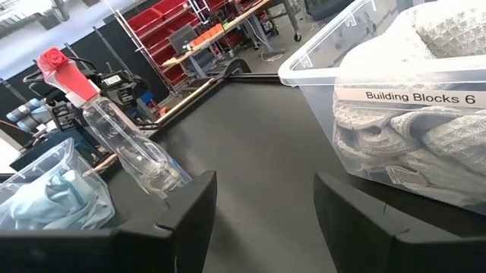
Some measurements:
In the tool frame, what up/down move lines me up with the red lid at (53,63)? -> up by 4.1 centimetres
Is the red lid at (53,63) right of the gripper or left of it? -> left
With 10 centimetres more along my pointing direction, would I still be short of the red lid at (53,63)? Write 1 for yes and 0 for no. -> 1
